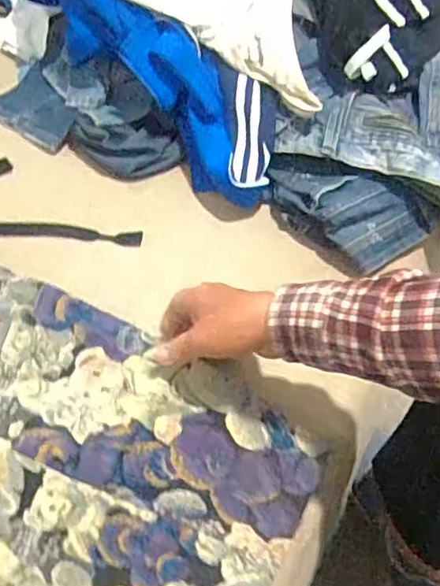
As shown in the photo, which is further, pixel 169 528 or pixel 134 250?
pixel 134 250

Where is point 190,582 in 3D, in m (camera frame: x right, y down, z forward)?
(-0.023, 0.233, 0.478)

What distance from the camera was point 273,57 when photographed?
695 mm

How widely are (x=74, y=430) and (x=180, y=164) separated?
1.275ft

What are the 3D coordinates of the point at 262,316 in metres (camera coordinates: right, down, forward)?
(0.035, 0.019, 0.486)

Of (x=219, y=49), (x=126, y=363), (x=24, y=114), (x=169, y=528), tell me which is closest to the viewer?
(x=169, y=528)

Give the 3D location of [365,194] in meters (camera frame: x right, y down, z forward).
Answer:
(0.170, -0.115, 0.686)

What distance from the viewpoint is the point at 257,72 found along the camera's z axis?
0.709 metres

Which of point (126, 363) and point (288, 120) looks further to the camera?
point (288, 120)

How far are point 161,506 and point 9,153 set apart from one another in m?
0.533

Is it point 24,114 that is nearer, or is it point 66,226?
point 66,226

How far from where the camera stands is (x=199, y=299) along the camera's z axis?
52.0cm

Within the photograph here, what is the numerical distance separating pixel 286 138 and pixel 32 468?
46.9 cm

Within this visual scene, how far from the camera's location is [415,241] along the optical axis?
0.709 m

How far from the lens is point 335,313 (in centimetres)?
44.5

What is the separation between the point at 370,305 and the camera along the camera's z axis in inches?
16.91

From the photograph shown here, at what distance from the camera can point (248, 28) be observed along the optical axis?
2.283 ft

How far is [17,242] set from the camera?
0.720 m

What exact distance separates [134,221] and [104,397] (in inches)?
10.29

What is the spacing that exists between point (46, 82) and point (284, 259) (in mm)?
457

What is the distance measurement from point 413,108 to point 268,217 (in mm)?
218

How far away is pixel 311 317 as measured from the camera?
454 millimetres

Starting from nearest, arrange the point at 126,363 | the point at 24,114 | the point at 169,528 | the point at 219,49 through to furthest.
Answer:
1. the point at 169,528
2. the point at 126,363
3. the point at 219,49
4. the point at 24,114
